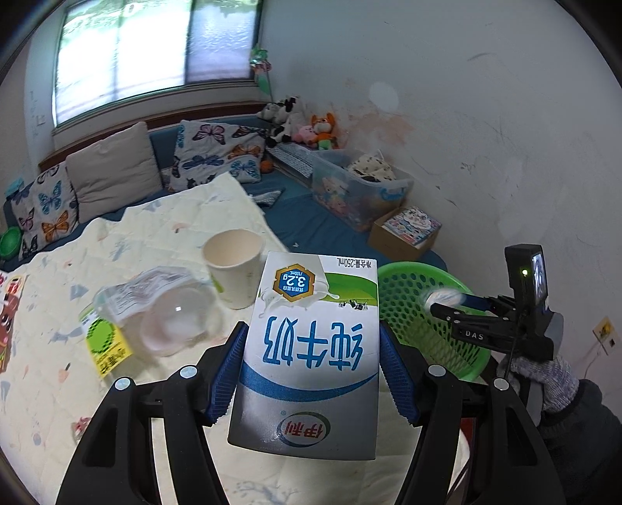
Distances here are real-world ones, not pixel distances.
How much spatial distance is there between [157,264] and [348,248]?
0.708 metres

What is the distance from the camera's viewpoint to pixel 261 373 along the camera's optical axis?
0.315ft

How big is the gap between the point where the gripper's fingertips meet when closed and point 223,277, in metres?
0.152

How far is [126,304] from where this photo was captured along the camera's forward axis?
0.601 ft

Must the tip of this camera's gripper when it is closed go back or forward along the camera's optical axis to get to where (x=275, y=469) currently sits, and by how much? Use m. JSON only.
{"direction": "forward", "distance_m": 0.029}

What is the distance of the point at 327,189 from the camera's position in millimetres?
1065

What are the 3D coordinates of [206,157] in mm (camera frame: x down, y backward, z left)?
(-651, -1254, 633)

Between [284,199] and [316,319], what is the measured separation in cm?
113.0

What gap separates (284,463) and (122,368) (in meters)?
0.191

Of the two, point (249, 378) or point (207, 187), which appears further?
point (207, 187)

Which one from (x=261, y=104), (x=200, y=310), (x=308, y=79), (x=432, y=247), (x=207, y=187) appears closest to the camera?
(x=200, y=310)

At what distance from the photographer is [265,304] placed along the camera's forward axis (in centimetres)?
11.6

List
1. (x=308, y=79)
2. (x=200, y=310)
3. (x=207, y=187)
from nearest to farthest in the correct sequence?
1. (x=200, y=310)
2. (x=207, y=187)
3. (x=308, y=79)

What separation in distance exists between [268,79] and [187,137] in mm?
861

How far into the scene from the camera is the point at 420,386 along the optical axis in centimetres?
6.9

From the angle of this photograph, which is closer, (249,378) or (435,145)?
(249,378)

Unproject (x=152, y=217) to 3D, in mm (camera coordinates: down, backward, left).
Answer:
(-99, -419, 334)

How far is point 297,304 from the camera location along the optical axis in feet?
0.381

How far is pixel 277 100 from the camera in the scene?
5.270 ft

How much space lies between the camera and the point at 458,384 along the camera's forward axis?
65mm

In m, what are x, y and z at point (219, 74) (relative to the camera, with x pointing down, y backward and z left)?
(-1.798, -1.608, 0.856)

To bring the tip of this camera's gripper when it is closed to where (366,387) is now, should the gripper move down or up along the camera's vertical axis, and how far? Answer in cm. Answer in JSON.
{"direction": "down", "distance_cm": 1.8}

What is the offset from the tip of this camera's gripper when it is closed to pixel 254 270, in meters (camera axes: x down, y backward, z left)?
(-0.028, -0.139, 0.064)

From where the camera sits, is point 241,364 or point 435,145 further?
point 435,145

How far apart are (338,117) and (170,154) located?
3.493 ft

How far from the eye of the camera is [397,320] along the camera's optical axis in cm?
54.5

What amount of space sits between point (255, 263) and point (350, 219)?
2.675ft
